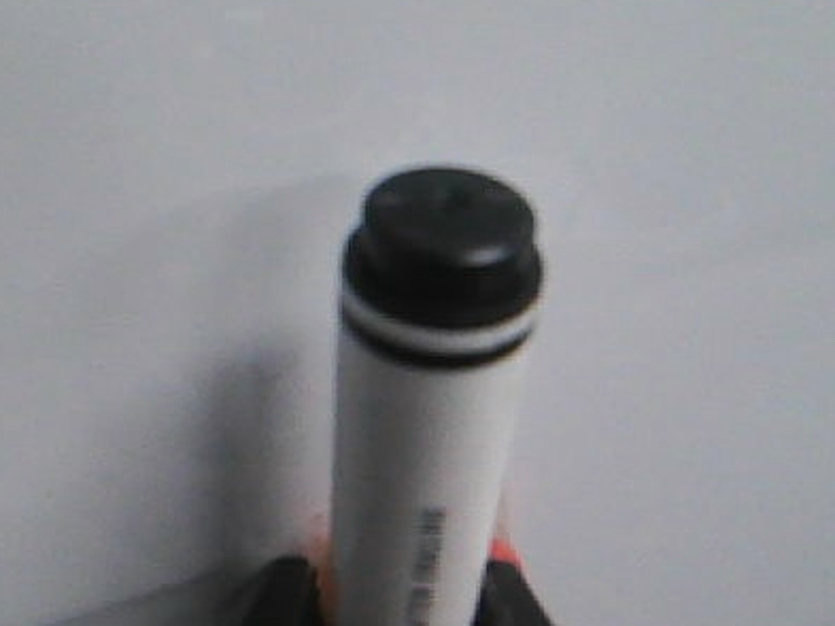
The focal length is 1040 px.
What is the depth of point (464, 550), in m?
0.089
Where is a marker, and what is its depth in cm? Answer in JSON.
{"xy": [440, 257], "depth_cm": 6.9}
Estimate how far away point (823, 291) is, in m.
0.144
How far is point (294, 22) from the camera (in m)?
0.077
